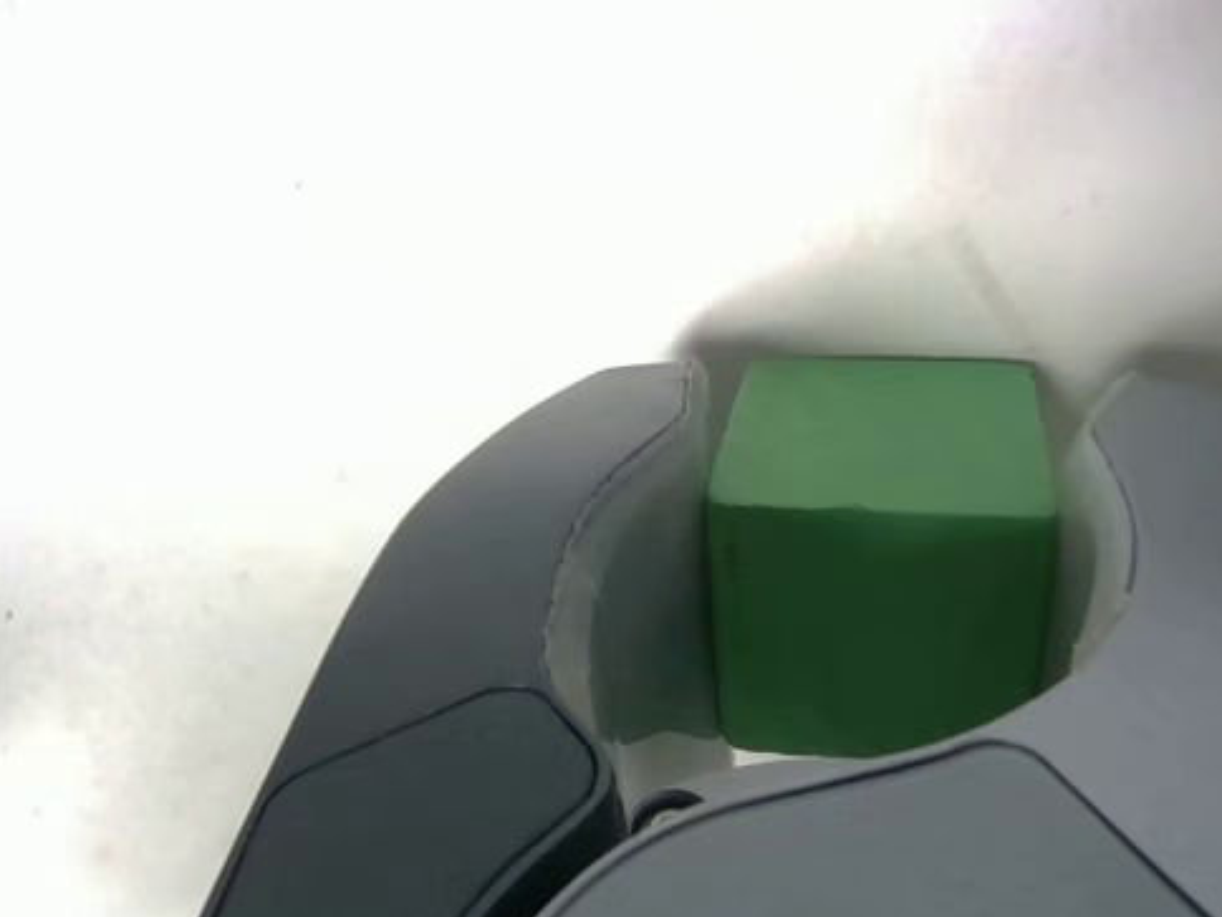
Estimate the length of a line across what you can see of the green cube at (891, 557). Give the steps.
Actual span ≈ 3.9 cm
Edges: (710, 557), (1054, 557)
Span in the image = 1054 - 710 = 344 px
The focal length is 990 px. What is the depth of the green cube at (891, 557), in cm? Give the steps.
Distance from the camera = focal length * actual span / span in the image = 990 * 3.9 / 344 = 11.2 cm
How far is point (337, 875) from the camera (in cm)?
6.4
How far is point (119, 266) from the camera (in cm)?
16.4
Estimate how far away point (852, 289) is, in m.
0.142
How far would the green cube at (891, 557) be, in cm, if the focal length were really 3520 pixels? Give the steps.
Distance from the camera = focal length * actual span / span in the image = 3520 * 3.9 / 344 = 39.9 cm
